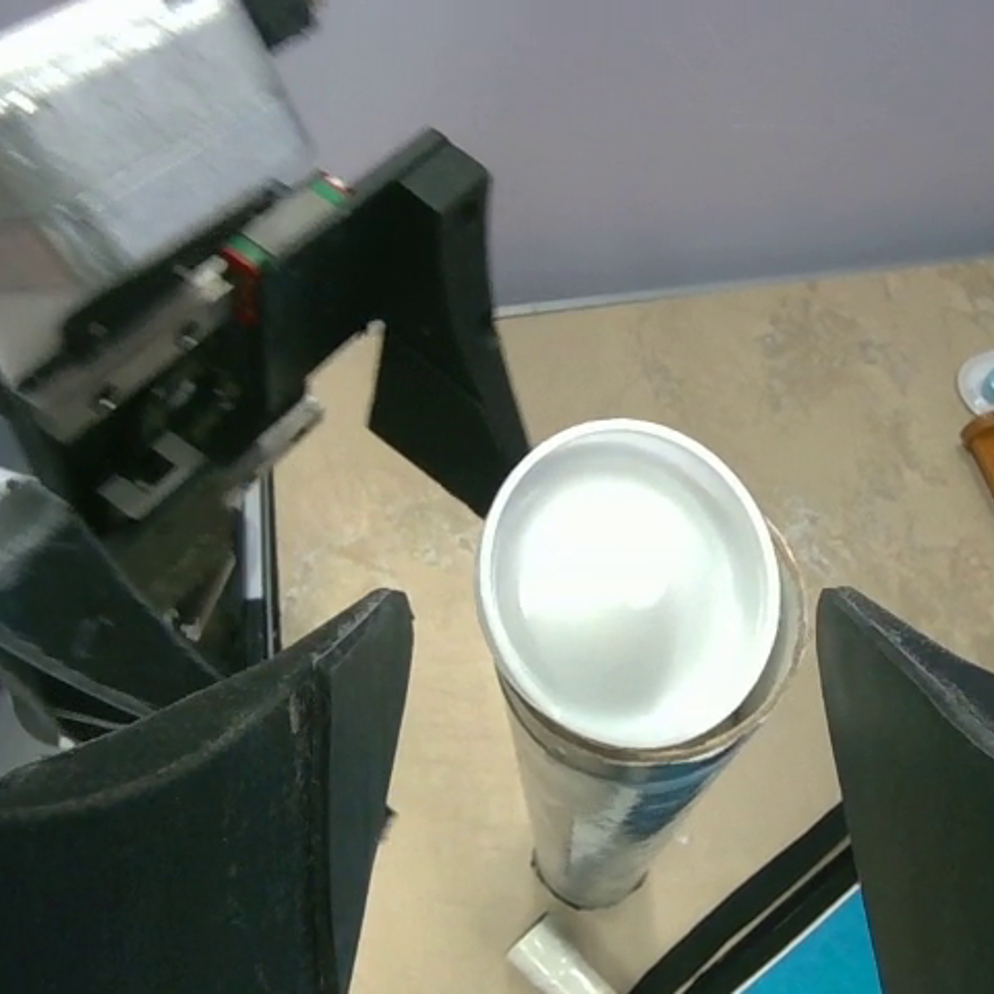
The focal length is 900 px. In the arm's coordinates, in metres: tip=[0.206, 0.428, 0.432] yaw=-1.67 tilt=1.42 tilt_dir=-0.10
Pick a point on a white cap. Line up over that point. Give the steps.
White cap: at (628, 560)
Going straight down, the gripper lands at: (605, 670)
Offset right in the image ~ 0.004 m
Offset up in the image ~ 0.022 m
Image right, in the arm's axes = (cos(yaw), sin(yaw)) = (cos(-1.67), sin(-1.67)) = (-0.099, -0.995)
Image up, in the arm's axes = (-sin(yaw), cos(yaw)) = (0.995, -0.099)
Move = offset right * image right + offset up * image up = 0.004 * (-0.099, -0.995) + 0.022 * (0.995, -0.099) = (0.021, -0.006) m
New position = tip + move = (0.206, 0.428) + (0.021, -0.006) = (0.227, 0.422) m
Length of the move = sqrt(0.021**2 + (-0.006)**2) = 0.022 m
Lined up before the move (within 0.02 m)? 0.022 >= 0.02, so no
